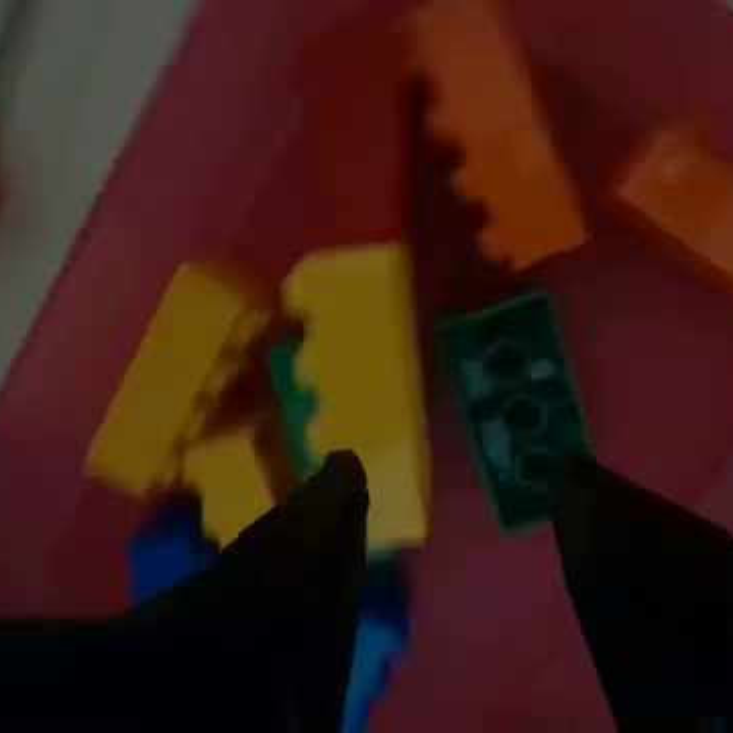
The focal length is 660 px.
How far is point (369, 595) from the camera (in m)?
0.197
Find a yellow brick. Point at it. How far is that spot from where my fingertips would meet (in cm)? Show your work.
Where the fingertips would meet: at (466, 487), depth ≈ 11.0 cm
Yellow brick: at (349, 296), depth ≈ 14.0 cm
Ahead = object depth - fingertip depth = 14.0 - 11.0 = 3.0 cm
Right of the fingertips ≈ -2.2 cm
Down from the fingertips ≈ -3.5 cm
Total distance = sqrt(ahead^2 + right^2 + down^2) = sqrt(3.0^2 + (-2.2)^2 + (-3.5)^2) = 5.1 cm
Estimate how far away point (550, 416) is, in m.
0.176
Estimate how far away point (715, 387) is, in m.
0.197
